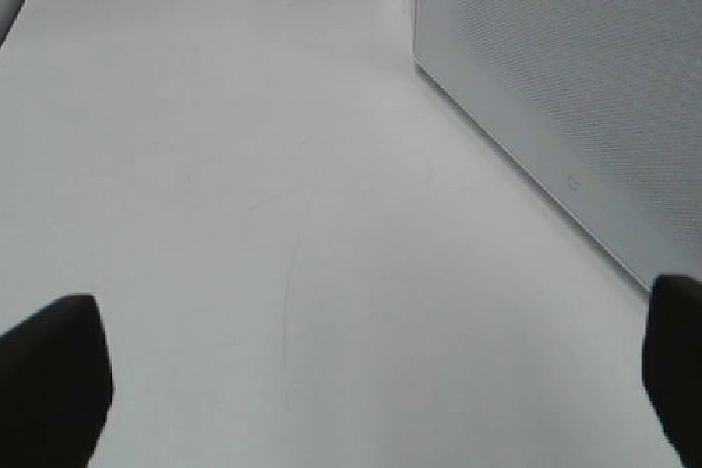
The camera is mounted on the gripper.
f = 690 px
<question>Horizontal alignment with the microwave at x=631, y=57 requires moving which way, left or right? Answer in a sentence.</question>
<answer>With respect to the fingers, the microwave at x=631, y=57 is located on the right.</answer>
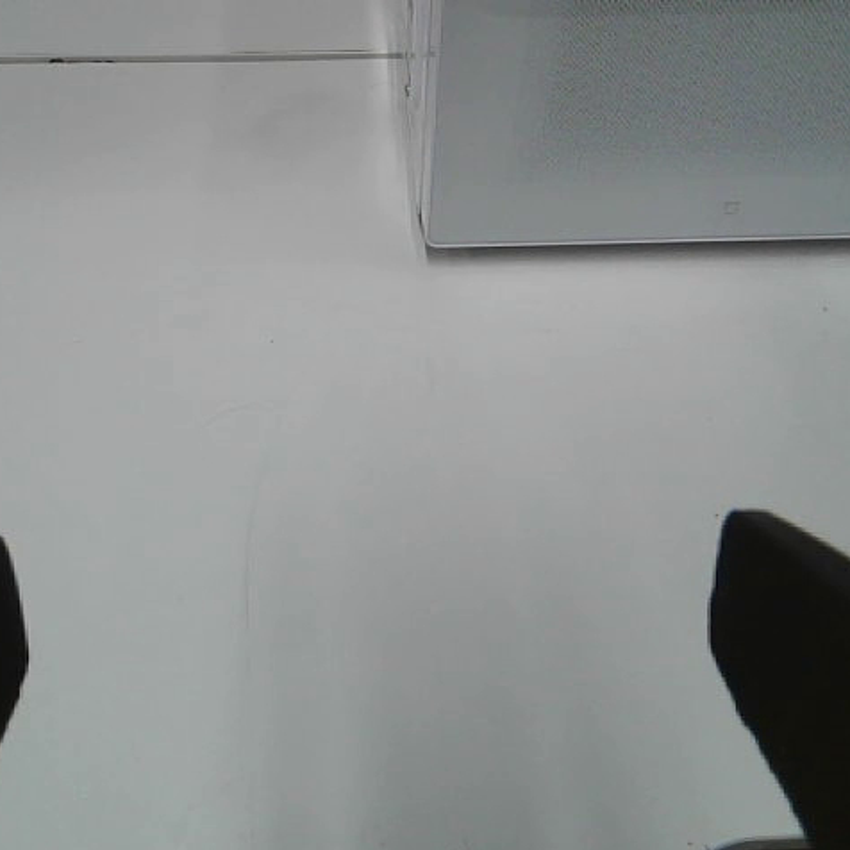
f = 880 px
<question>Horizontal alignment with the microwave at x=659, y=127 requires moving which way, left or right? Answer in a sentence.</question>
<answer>With respect to the fingers, the microwave at x=659, y=127 is located on the right.</answer>
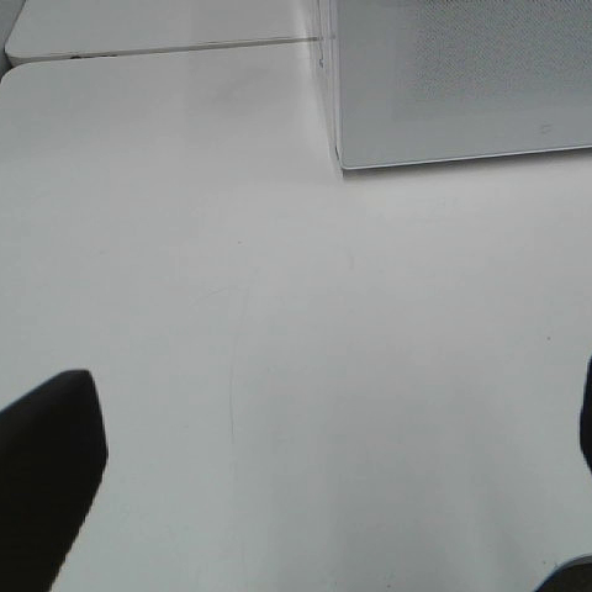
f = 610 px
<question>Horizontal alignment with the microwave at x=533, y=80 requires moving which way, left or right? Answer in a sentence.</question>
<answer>With respect to the fingers, the microwave at x=533, y=80 is located on the right.</answer>
